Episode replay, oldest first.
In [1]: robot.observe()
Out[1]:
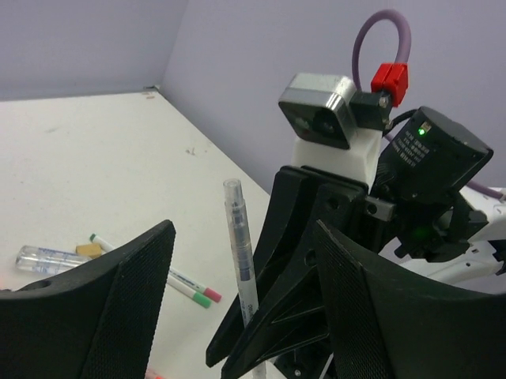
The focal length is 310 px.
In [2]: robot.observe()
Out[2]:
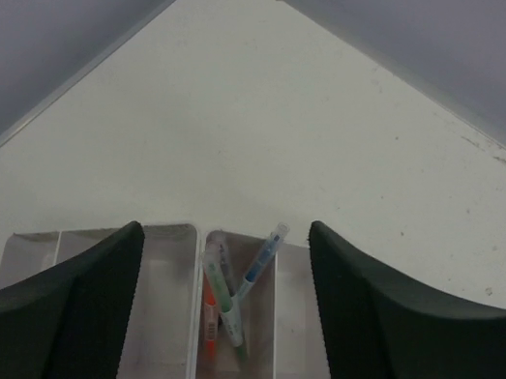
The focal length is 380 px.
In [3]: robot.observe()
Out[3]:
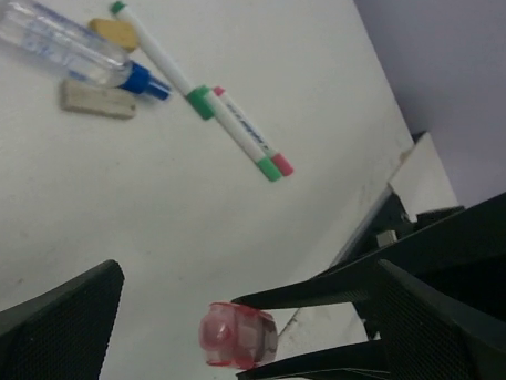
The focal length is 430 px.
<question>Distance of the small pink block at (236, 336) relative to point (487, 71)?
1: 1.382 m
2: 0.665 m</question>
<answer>2</answer>
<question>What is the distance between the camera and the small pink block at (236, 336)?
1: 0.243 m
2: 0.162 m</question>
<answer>2</answer>
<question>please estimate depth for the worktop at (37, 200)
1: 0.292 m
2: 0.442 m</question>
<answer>1</answer>
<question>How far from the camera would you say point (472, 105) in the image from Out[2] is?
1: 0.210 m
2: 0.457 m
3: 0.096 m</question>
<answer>2</answer>
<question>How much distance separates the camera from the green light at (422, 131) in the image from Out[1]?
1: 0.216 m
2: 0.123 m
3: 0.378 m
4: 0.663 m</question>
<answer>1</answer>
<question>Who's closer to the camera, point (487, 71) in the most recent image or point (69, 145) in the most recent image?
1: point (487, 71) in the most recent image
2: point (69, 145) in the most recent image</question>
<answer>2</answer>
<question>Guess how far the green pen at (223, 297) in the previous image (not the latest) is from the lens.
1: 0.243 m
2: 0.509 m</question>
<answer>1</answer>
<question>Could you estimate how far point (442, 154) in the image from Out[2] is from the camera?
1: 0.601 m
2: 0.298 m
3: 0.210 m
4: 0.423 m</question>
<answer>4</answer>
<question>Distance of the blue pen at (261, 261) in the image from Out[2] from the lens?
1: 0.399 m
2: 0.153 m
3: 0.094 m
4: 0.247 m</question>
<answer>4</answer>
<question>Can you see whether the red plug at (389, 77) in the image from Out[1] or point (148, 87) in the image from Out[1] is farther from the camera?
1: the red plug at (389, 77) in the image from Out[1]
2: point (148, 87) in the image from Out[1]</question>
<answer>2</answer>
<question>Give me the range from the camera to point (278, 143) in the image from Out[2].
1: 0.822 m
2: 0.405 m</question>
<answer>2</answer>
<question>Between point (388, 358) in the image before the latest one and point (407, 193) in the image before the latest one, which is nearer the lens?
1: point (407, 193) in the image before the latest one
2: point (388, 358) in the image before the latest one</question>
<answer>2</answer>
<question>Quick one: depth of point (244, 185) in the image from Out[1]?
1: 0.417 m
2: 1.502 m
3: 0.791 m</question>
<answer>3</answer>
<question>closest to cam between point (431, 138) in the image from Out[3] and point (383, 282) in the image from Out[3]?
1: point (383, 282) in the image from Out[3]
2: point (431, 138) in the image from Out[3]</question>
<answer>1</answer>
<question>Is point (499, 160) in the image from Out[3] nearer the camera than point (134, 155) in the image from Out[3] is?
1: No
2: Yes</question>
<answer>1</answer>
